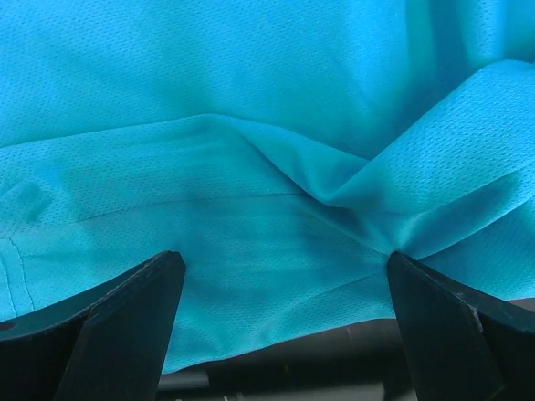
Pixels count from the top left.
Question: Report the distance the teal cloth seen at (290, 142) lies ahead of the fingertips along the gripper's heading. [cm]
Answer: 3.5 cm.

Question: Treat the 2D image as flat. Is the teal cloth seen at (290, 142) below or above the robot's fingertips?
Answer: Above.

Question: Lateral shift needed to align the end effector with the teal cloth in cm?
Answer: Right: 0.3 cm.

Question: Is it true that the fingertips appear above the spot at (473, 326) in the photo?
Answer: Yes.

